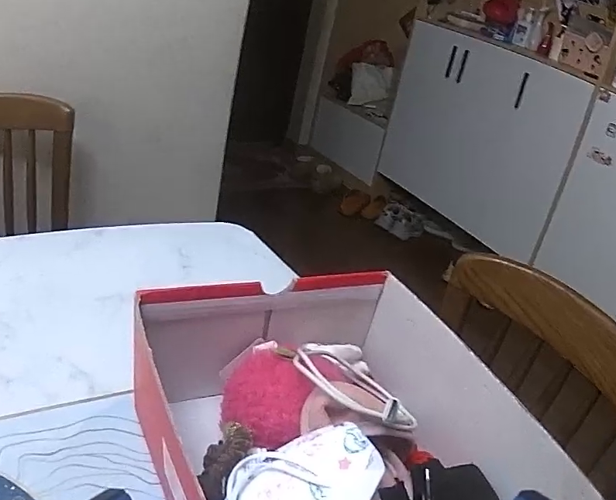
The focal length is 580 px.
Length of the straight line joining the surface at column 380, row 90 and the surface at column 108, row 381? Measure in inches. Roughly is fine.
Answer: Best guess: 99 inches.
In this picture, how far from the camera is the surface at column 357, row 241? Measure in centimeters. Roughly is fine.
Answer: Estimated at 238 centimeters.
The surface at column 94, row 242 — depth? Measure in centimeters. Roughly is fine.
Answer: Somewhere near 60 centimeters.
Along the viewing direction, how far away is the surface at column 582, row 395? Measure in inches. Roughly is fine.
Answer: 25 inches, roughly.
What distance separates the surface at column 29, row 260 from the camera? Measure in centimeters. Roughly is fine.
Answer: Roughly 55 centimeters.
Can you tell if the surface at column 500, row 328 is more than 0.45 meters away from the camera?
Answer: yep
